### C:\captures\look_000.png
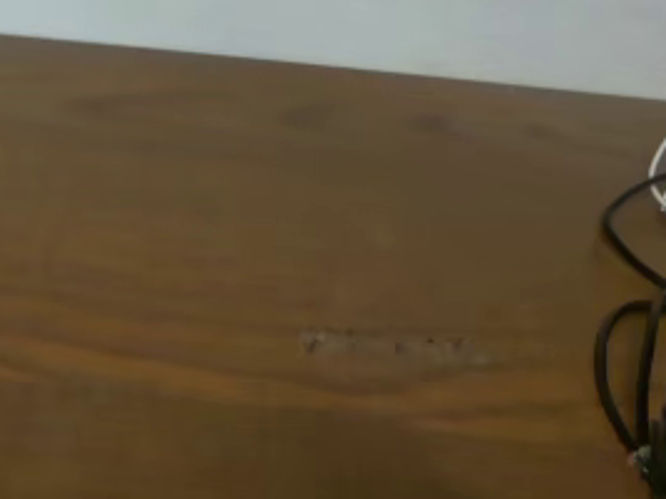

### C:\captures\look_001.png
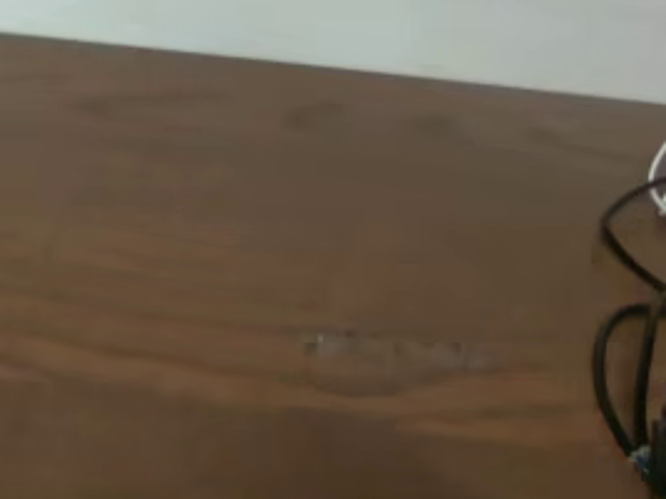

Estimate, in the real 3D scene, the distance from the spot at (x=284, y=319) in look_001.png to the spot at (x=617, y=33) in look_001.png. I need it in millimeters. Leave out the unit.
374

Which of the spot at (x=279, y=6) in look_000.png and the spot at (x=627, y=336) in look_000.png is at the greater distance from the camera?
spot at (x=279, y=6) in look_000.png

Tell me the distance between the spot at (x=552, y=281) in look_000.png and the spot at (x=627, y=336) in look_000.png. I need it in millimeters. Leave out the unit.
45

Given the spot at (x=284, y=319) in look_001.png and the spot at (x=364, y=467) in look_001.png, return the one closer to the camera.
spot at (x=364, y=467) in look_001.png

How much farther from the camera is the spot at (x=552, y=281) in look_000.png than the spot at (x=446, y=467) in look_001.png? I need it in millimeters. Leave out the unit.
107

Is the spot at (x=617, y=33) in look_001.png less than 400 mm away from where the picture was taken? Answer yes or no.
no

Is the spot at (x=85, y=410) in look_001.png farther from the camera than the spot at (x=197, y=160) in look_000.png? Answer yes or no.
no

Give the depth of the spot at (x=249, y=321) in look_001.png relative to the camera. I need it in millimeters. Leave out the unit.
369

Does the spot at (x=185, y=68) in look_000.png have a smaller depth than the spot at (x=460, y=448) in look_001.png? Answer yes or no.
no

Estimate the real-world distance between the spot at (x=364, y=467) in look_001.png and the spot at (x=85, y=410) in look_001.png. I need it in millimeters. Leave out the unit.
109

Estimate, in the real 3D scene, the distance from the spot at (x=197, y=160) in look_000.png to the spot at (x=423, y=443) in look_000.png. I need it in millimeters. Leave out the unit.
228

